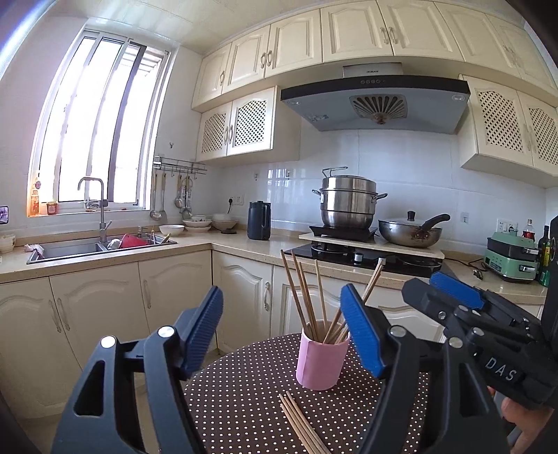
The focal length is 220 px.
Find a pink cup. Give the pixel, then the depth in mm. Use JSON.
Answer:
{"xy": [321, 360], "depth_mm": 282}

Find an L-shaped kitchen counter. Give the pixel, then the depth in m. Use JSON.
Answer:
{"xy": [227, 246], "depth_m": 1.031}

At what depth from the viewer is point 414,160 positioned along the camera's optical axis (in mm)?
1011

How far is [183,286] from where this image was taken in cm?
96.4

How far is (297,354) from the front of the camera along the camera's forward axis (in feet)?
1.31

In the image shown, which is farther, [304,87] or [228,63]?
[228,63]

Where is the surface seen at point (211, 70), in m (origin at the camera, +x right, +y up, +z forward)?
(-0.547, 1.279, 1.262)

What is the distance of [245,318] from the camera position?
40.41 inches

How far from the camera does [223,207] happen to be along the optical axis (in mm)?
1825

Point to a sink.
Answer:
(70,250)

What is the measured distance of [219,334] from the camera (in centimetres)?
117.7

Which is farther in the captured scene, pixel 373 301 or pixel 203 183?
pixel 203 183

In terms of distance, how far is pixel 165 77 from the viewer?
3.793 ft

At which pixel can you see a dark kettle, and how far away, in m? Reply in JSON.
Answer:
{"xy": [259, 220], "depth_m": 1.245}

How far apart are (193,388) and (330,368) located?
231 millimetres

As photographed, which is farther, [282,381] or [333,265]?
[333,265]

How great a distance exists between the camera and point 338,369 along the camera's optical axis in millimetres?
297

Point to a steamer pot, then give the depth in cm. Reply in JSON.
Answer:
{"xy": [349, 203], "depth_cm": 90.2}

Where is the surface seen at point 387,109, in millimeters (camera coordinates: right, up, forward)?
(528, 618, 840)

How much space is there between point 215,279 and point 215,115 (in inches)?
47.16

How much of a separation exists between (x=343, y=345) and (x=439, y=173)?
1.15m

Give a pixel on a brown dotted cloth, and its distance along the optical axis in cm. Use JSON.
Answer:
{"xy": [244, 384], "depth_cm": 30.1}

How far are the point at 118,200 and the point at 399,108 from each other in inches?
69.93
